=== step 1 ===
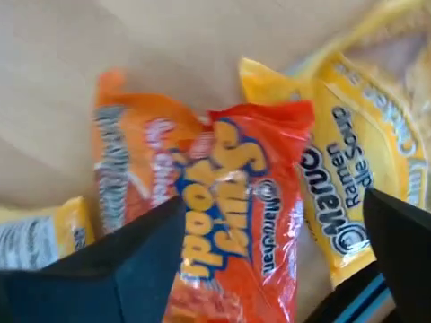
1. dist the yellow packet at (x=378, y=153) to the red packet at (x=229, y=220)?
Approximately 85 millimeters
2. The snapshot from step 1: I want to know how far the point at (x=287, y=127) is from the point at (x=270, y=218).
Approximately 42 millimeters
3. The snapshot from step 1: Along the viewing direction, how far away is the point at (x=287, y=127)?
Approximately 125 millimeters
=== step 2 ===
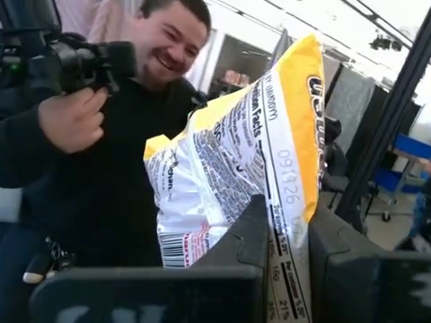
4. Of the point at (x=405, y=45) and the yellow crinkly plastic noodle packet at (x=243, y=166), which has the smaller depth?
The yellow crinkly plastic noodle packet at (x=243, y=166)
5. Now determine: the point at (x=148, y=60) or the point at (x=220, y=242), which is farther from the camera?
The point at (x=148, y=60)
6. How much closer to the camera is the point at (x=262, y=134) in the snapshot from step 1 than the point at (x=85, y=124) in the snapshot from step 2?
261 millimeters
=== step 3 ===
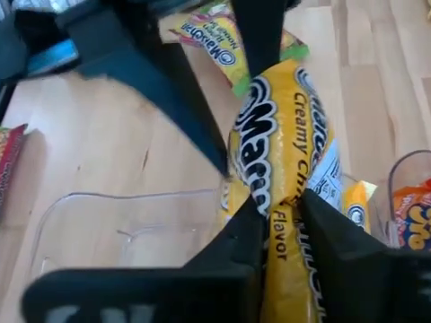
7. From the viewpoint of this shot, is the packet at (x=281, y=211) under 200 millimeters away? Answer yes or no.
Yes
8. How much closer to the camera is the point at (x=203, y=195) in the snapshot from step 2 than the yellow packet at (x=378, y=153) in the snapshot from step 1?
24 millimeters
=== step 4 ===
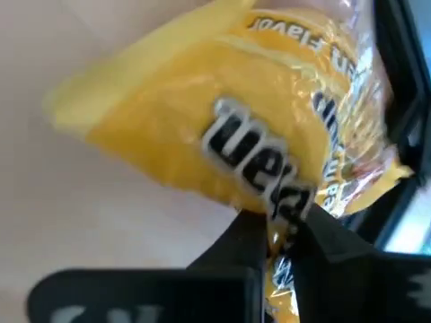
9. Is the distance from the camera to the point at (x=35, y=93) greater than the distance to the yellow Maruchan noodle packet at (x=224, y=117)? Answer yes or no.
Yes
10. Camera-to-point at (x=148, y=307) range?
Approximately 37 millimeters
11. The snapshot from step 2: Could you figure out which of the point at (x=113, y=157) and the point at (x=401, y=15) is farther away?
The point at (x=401, y=15)
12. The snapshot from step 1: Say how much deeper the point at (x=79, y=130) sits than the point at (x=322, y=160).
Approximately 24 millimeters
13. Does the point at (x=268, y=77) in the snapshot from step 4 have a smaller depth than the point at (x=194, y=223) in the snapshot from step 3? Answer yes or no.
Yes
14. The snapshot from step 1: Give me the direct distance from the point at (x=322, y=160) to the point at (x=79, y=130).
Approximately 139 millimeters
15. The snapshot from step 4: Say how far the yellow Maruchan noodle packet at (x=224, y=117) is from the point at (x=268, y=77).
Approximately 20 millimeters
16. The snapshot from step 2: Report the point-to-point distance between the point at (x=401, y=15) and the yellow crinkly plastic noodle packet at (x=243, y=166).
Approximately 4583 millimeters
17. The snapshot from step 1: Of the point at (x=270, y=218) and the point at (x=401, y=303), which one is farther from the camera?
The point at (x=270, y=218)
